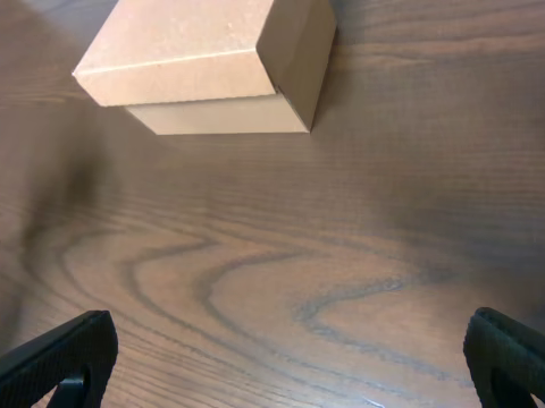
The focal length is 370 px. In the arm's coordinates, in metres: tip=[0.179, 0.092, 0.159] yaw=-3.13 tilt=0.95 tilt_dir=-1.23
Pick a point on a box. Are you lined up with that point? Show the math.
Box: pixel (209, 64)
Going straight down, the gripper lands at: (397, 363)
Error right in the image ~ -0.095 m
Error up in the image ~ 0.198 m
Image right, in the arm's axes = (cos(yaw), sin(yaw)) = (cos(-3.13), sin(-3.13)) = (-1.000, -0.012)
Image up, in the arm's axes = (-sin(yaw), cos(yaw)) = (0.012, -1.000)
Move = error right * image right + error up * image up = -0.095 * (-1.000, -0.012) + 0.198 * (0.012, -1.000) = (0.097, -0.197) m
Target = tip + move = (0.179, 0.092) + (0.097, -0.197) = (0.276, -0.105) m
Distance to move = sqrt(0.097**2 + (-0.197)**2) = 0.220 m
Lined up (within 0.02 m)? 0.220 >= 0.02, so no
